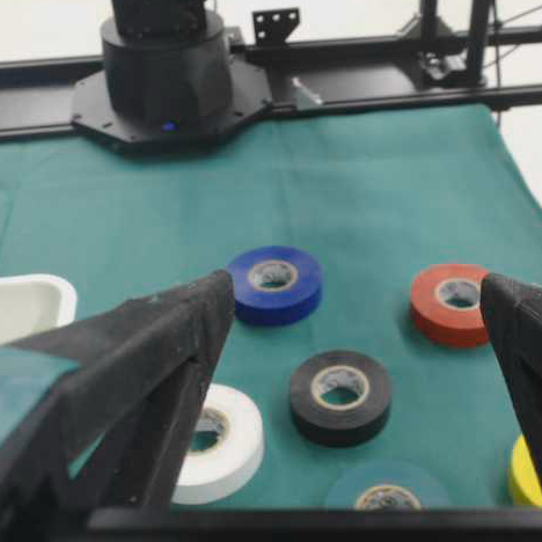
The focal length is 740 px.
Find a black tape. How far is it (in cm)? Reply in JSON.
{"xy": [330, 426], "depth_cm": 44.9}
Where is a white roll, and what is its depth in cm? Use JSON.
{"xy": [217, 471], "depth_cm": 42.0}
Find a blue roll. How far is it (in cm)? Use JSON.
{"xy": [276, 278], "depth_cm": 58.1}
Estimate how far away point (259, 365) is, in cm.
51.2
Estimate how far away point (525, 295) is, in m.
0.14
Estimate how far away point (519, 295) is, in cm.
14.2
